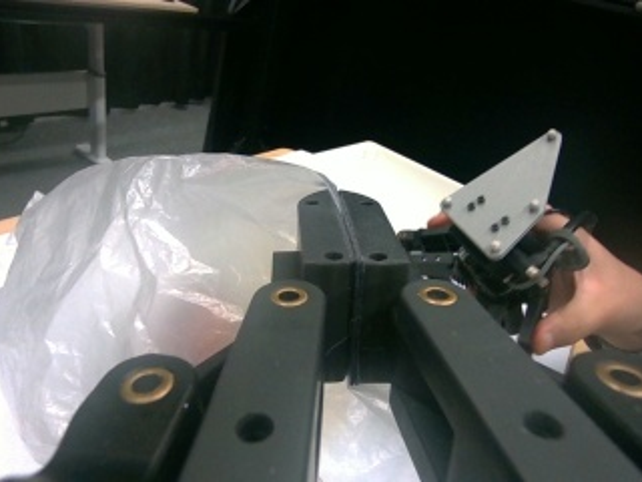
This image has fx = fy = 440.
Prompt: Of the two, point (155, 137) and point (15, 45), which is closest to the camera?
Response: point (15, 45)

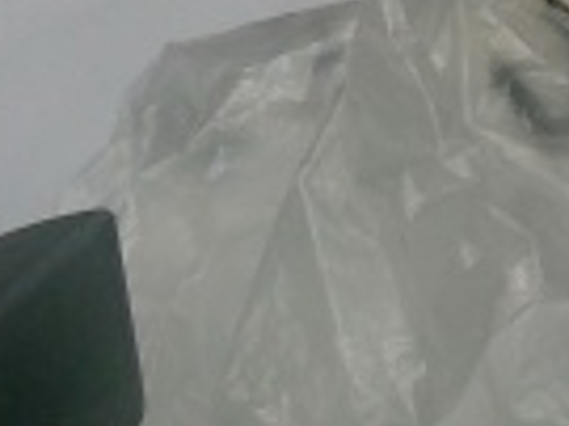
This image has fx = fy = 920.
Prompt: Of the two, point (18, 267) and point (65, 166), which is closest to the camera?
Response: point (18, 267)

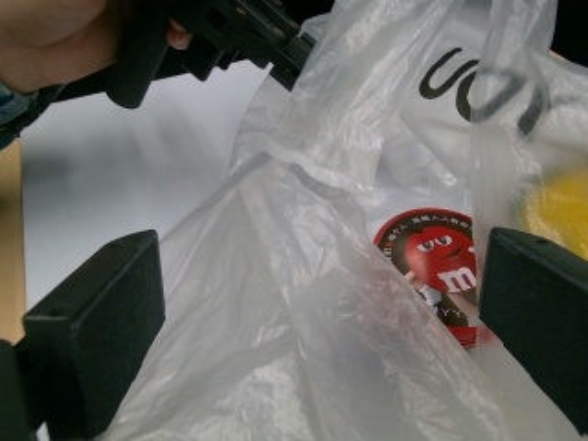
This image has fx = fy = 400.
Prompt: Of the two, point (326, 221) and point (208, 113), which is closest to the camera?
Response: point (326, 221)

